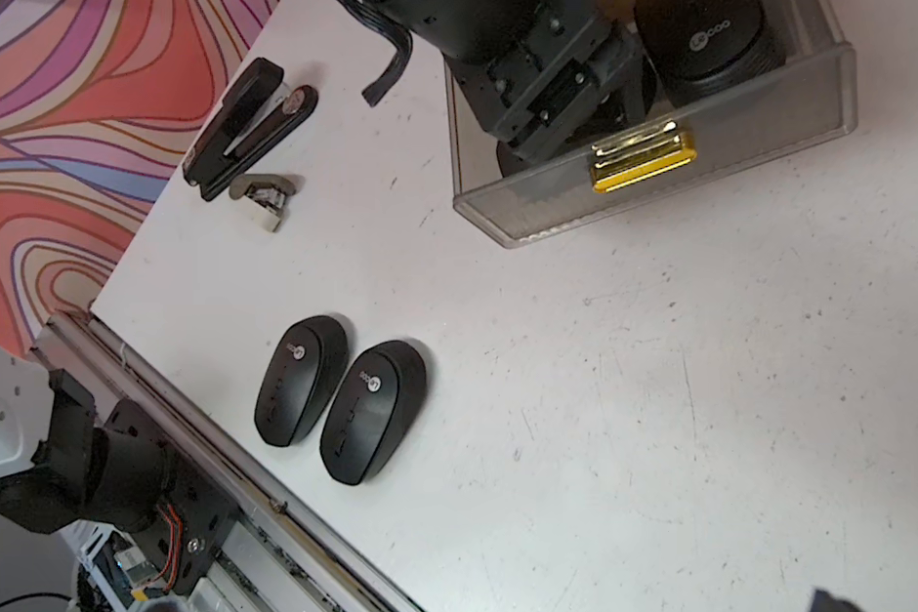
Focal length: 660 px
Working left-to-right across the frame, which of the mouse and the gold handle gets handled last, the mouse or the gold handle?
The gold handle.
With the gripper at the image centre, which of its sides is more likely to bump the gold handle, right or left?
Right.
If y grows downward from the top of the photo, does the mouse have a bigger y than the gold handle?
Yes.
